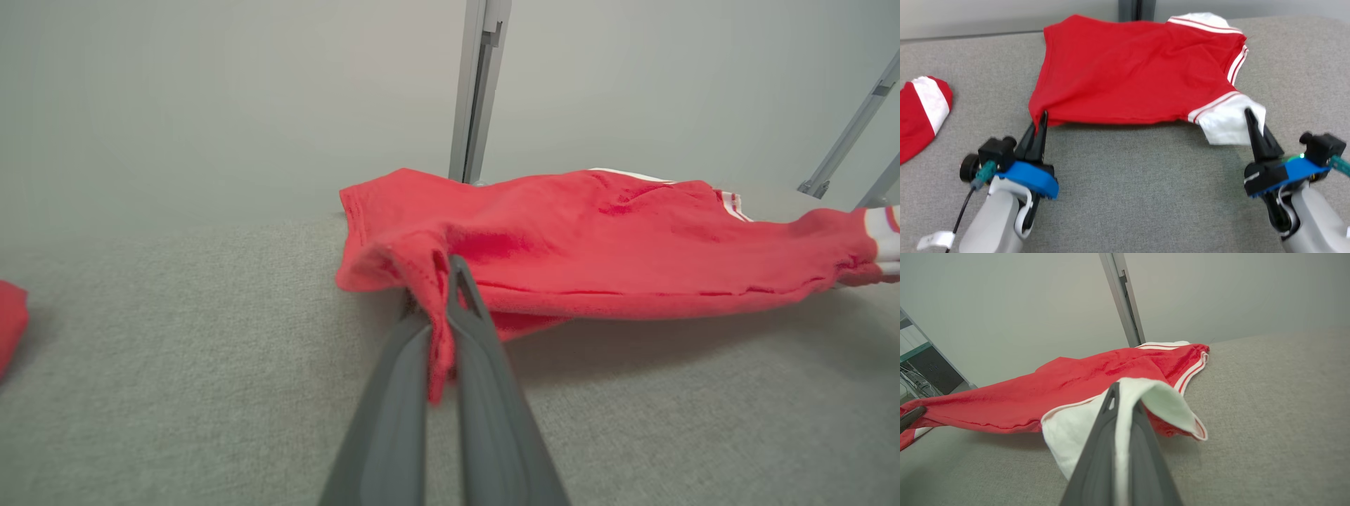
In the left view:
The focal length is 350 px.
Input: the depth at point (437,137)?
A: 101.9 cm
B: 182.2 cm
C: 57.0 cm
D: 31.9 cm
Output: C: 57.0 cm
Input: Identify whichever of point (71,405) and the aluminium profile post @ (479,84) lies farther from the camera.
A: the aluminium profile post @ (479,84)
B: point (71,405)
Output: A: the aluminium profile post @ (479,84)
Input: What's the distance to point (670,361) from the camera position?
A: 4.7 cm
B: 9.3 cm
C: 18.6 cm
D: 2.4 cm
Output: C: 18.6 cm
Input: Which of point (248,373) and point (450,112) is at the greater distance from the camera?
A: point (248,373)
B: point (450,112)
Output: B: point (450,112)
Input: Estimate depth: point (775,354).
A: 35.6 cm
B: 19.7 cm
C: 64.5 cm
Output: B: 19.7 cm
